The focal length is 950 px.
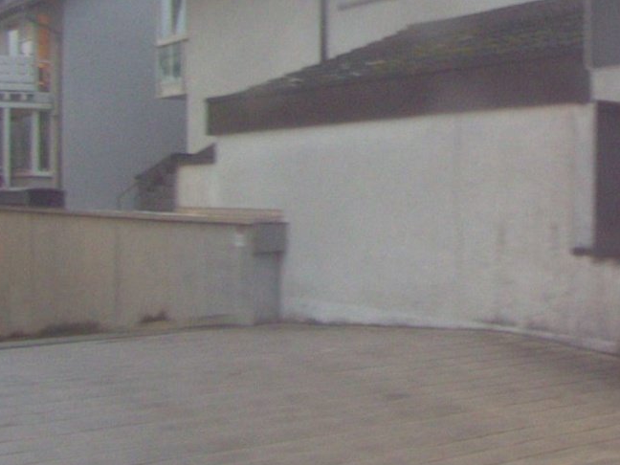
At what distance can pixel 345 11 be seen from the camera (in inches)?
653

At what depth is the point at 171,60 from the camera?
22.3 m

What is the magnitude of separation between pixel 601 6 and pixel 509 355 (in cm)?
289

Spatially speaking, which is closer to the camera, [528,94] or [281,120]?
[528,94]

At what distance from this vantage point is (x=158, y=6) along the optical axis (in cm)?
2298

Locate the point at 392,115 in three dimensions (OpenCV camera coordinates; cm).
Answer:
(91, -122, 1026)

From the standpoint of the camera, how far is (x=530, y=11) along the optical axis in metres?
11.5

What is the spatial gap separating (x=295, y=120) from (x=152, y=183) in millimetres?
4028

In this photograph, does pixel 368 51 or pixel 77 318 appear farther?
pixel 77 318

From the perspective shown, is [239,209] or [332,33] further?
[332,33]

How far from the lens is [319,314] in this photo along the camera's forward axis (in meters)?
11.5

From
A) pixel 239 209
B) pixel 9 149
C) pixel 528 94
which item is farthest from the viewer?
pixel 9 149

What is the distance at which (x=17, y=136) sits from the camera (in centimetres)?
2822

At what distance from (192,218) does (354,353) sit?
598 centimetres

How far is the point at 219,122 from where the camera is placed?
43.1 feet

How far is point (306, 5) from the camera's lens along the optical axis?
696 inches

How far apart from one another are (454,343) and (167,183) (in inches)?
289

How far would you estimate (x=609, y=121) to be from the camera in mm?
8608

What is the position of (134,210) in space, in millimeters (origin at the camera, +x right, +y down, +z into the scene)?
(-2484, -307, 14603)

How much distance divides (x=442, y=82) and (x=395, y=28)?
6.10 metres

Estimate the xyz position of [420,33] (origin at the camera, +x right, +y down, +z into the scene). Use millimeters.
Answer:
(1566, -2710, 13307)

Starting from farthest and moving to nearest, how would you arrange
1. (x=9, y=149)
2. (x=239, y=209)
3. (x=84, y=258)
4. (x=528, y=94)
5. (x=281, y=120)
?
(x=9, y=149), (x=84, y=258), (x=239, y=209), (x=281, y=120), (x=528, y=94)

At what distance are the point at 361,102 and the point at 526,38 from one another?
2.06 meters
